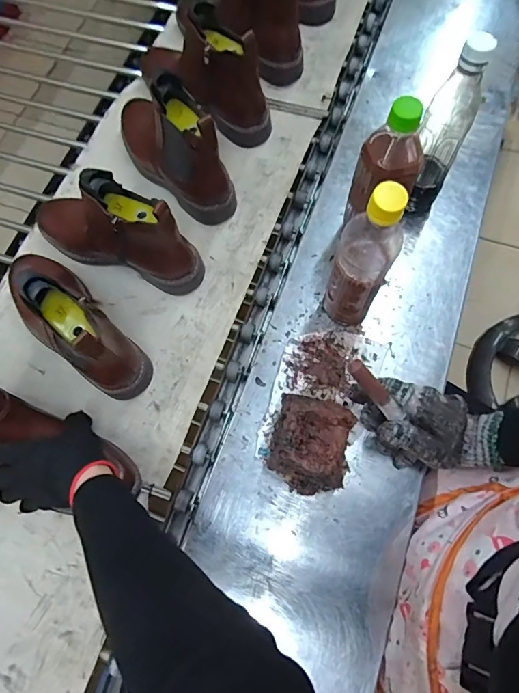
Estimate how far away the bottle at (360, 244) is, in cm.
45.1
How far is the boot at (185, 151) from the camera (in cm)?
58.8
